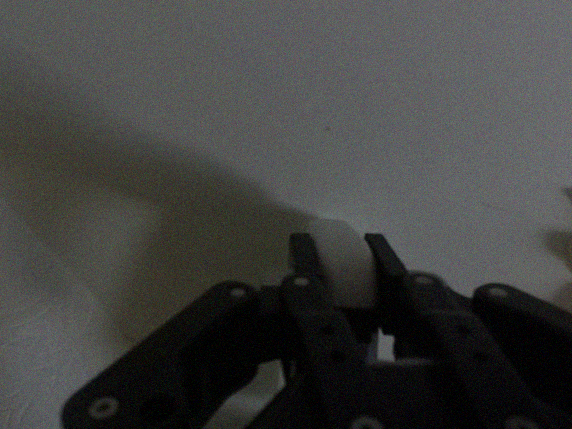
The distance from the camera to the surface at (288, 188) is 19.8cm.
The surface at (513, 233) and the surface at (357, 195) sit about 7.0cm from each other.
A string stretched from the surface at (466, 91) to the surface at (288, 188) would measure 8.5cm.
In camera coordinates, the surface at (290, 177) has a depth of 19.8cm.
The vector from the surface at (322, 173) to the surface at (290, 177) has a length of 1.4cm.
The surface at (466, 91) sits 18.9cm from the camera.
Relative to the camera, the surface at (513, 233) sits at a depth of 19.9cm.
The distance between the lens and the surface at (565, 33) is 18.4cm.
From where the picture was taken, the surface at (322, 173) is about 19.7cm away.
